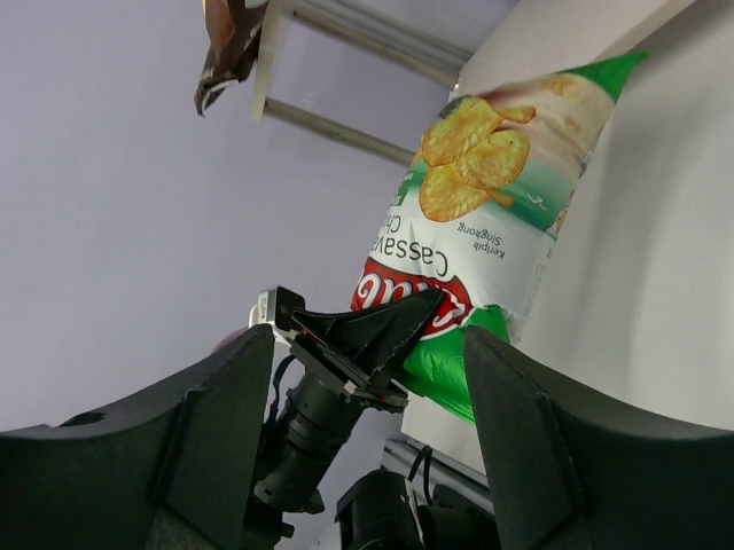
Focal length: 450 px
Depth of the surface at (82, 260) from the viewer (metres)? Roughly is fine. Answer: 0.65 m
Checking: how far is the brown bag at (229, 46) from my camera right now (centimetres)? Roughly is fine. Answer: 42 cm
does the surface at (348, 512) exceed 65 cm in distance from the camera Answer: no
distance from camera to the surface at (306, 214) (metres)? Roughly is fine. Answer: 0.76 m
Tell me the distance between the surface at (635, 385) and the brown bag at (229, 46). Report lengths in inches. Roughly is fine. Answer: 18 in
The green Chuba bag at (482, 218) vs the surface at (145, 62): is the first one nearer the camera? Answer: yes
